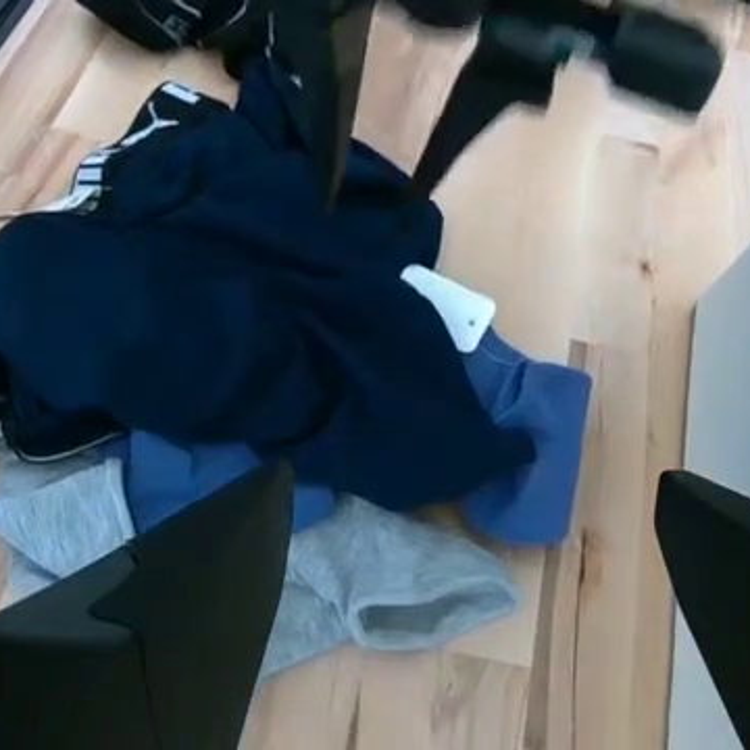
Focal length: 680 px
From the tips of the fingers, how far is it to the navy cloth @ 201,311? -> ~215 millimetres
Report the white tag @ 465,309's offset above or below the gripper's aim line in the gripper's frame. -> down: 32 millimetres
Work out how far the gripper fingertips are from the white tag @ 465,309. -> ~241 millimetres
